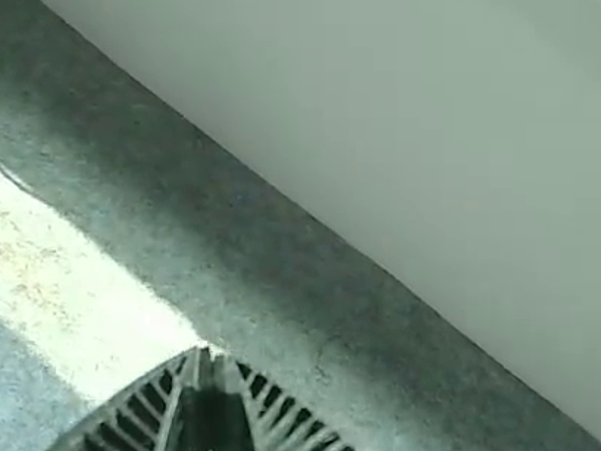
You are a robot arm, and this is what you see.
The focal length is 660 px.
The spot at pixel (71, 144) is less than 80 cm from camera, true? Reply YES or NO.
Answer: YES.
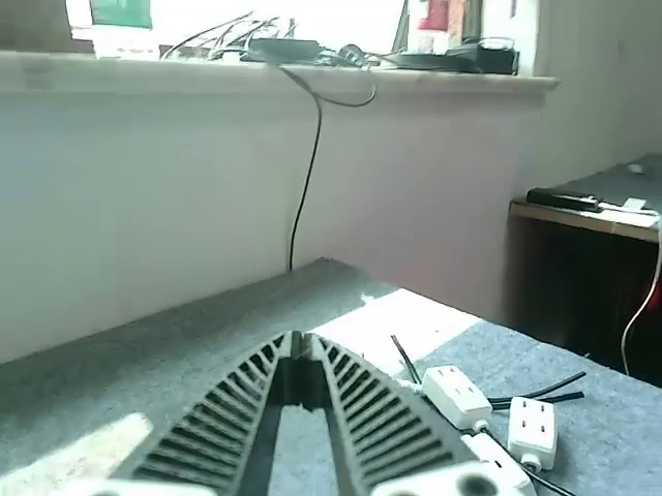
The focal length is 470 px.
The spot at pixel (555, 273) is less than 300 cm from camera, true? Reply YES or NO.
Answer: YES.
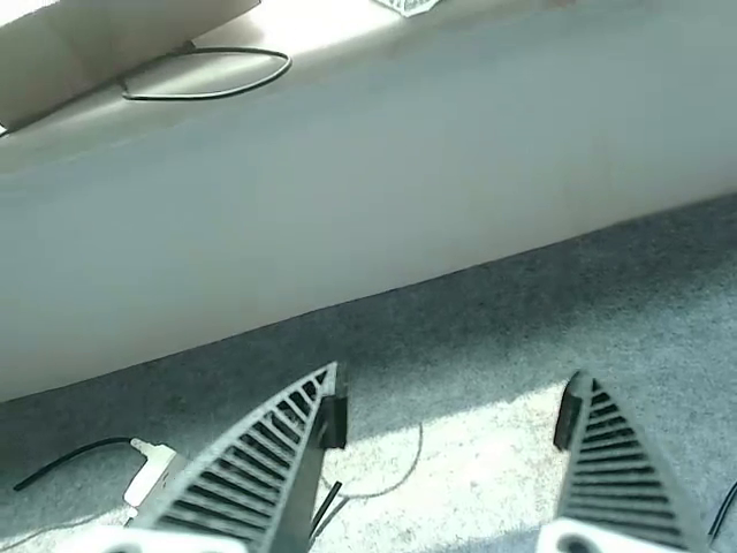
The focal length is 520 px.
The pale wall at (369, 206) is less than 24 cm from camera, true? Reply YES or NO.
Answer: NO.
